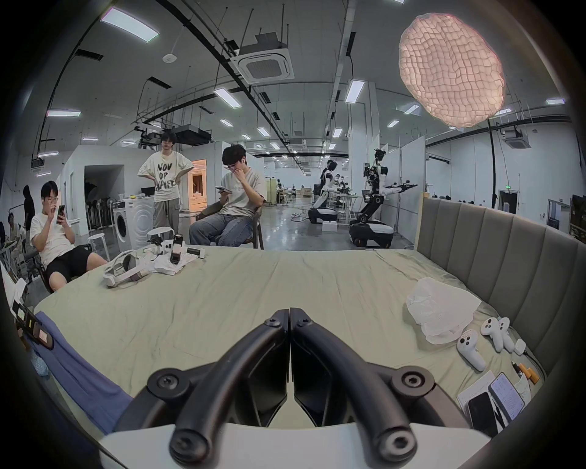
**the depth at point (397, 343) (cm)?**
It's 33.5 centimeters away.

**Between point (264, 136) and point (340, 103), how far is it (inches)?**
Just about 143.0 inches.

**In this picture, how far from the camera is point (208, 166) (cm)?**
It's about 649.3 centimeters away.

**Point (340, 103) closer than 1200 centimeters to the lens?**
Yes

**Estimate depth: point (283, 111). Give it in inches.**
About 246.3 inches from the camera.

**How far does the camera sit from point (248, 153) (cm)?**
708.8 centimeters or so.

